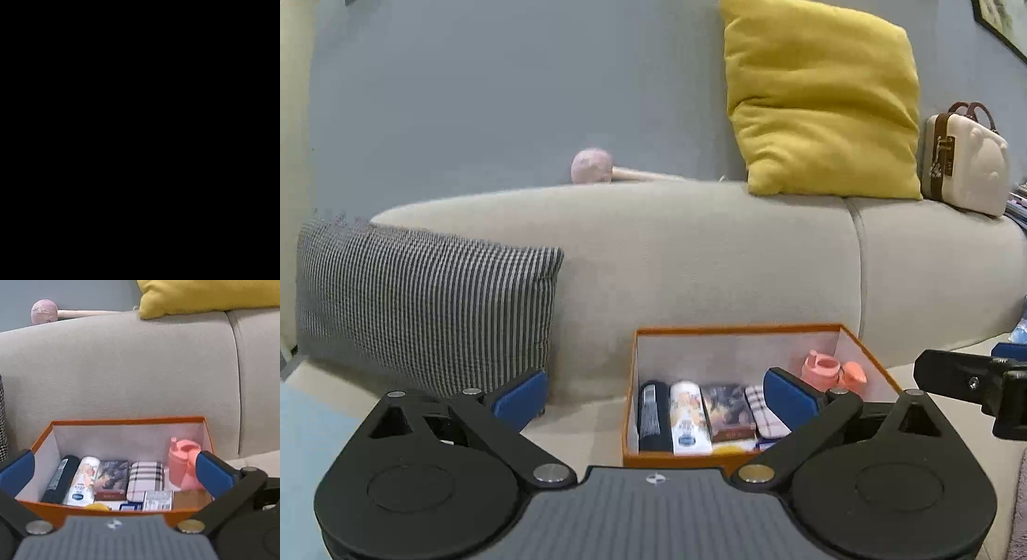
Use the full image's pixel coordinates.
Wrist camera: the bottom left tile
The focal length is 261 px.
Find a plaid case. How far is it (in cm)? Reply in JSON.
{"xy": [145, 478], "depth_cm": 44.2}
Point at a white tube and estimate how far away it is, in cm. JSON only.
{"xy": [82, 481], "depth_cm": 45.4}
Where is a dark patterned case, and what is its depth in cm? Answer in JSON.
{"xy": [111, 478], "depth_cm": 45.0}
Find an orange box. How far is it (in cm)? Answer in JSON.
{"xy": [131, 421], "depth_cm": 45.7}
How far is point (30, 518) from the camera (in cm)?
6.1
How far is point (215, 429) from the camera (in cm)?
49.2
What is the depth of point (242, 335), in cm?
47.5
